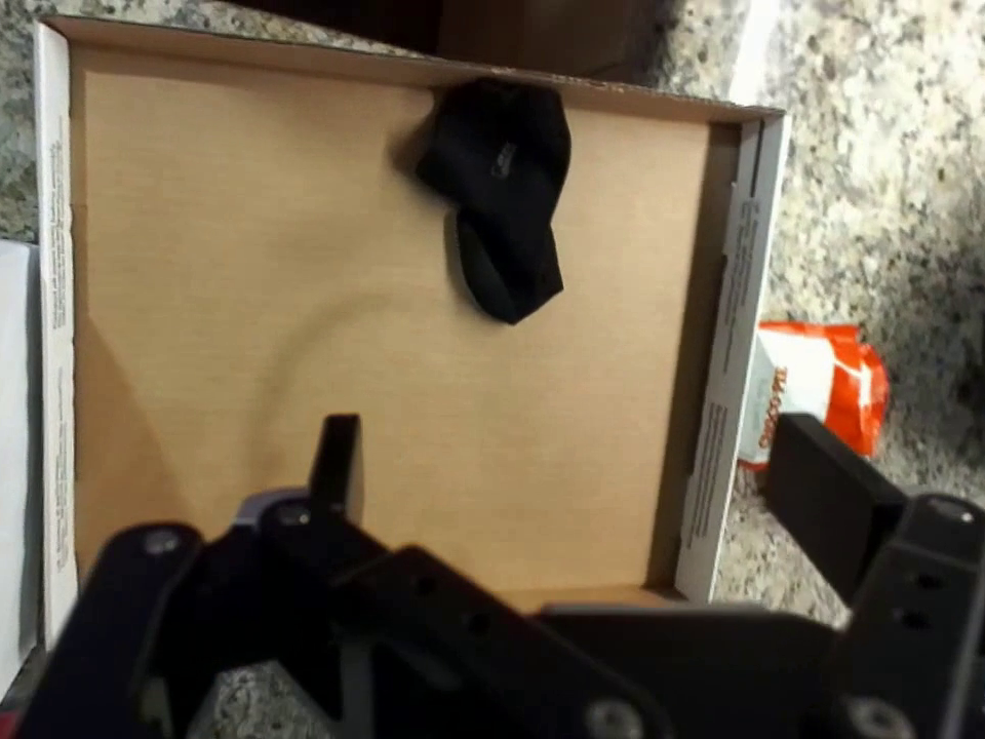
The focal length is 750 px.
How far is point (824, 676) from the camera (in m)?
0.078
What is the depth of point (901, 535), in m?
0.111
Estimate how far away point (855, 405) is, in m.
0.478
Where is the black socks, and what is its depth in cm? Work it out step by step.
Location: (503, 195)
Edge pixels: (483, 313), (497, 79)
Apparent size = √((497 − 483)² + (313 − 79)²) = 234 px
Real size ≈ 13.0 cm
Distance from the camera = focal length × real size ÷ apparent size = 750 × 13.0 ÷ 234 = 41.7 cm
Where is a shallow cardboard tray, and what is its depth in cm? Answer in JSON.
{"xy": [232, 256], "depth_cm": 41.4}
